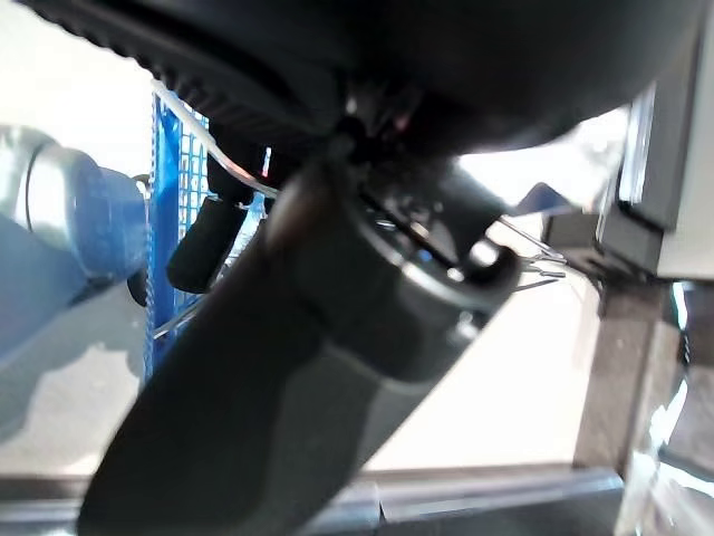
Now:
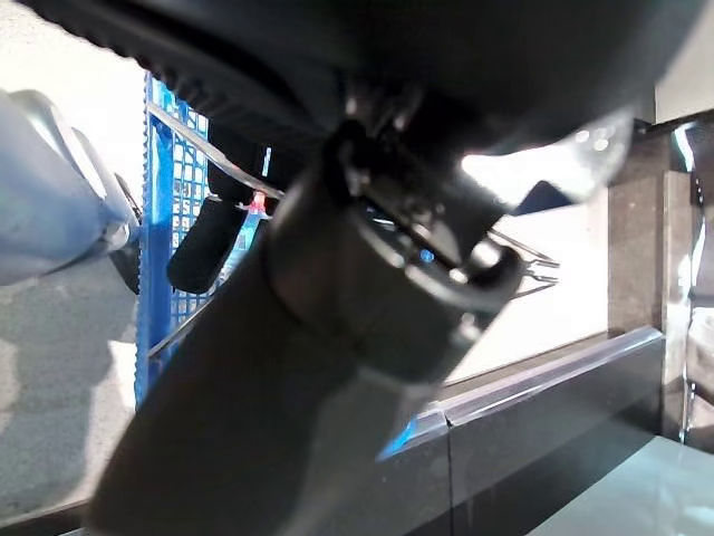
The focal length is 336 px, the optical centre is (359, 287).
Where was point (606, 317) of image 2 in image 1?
[573, 447]
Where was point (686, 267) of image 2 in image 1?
[659, 418]
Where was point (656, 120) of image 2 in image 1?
[658, 271]
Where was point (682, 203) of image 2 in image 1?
[667, 356]
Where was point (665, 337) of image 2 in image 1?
[625, 487]
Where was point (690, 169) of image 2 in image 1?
[682, 326]
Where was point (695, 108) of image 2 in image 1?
[695, 272]
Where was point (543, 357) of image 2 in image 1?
[501, 471]
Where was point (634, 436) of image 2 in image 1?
out of view
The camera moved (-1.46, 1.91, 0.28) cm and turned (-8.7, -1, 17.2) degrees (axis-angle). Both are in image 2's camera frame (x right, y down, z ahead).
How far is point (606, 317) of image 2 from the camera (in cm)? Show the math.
In image 1: (573, 447)
Lens distortion: small
Without the rotation = (573, 447) rotated by (8.7, 1, -17.2) degrees = (601, 323)
Disparity in y = 323 - 317 = 6 px, too small to triangulate
Depth by eye ≈ 110.3 cm
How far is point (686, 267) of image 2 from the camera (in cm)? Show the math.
In image 1: (659, 418)
Lens distortion: small
Without the rotation = (659, 418) rotated by (8.7, 1, -17.2) degrees = (679, 272)
Disparity in x = 679 - 686 = -7 px, too small to triangulate
Depth by eye ≈ 102.8 cm
